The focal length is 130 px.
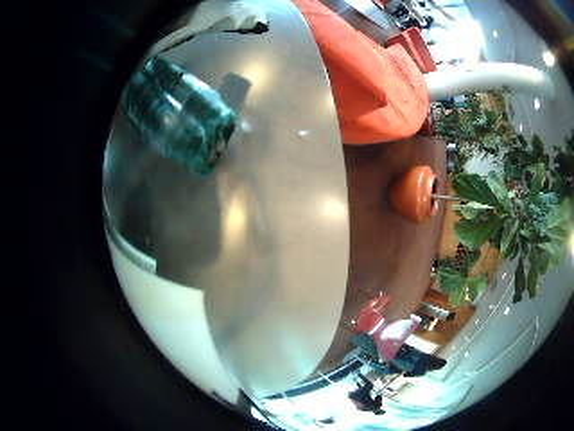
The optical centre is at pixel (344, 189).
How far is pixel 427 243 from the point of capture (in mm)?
3166

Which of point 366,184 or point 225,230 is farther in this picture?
point 366,184

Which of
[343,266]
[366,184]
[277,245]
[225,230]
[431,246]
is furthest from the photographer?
[431,246]

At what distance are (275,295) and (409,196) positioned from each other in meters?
1.367

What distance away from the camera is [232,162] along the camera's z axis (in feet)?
0.204

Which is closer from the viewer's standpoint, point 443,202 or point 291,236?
point 291,236

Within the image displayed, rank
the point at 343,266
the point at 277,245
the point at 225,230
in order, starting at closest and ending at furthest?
the point at 225,230 < the point at 277,245 < the point at 343,266

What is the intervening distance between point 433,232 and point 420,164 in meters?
2.402

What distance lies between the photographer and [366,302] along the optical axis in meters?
1.548

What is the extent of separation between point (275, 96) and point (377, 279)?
2.096 m

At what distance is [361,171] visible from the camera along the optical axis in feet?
4.083

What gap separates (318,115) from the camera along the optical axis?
9.7 centimetres

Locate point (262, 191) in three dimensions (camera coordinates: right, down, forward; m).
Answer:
(-0.051, 0.001, 0.076)

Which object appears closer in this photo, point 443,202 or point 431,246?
point 431,246

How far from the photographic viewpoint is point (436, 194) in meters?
1.411

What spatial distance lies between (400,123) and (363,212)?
34.07 inches

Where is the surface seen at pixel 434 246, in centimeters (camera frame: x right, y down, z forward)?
(316.6, 200.0, 395.7)

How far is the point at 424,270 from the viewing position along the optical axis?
337.0cm

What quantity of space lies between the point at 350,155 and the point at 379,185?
0.511 m

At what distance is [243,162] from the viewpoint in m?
0.067

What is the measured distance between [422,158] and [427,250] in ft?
8.728

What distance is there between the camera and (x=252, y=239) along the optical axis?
7.2 cm

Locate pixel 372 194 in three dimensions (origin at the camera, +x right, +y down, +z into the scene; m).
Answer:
(0.283, 0.051, 1.372)
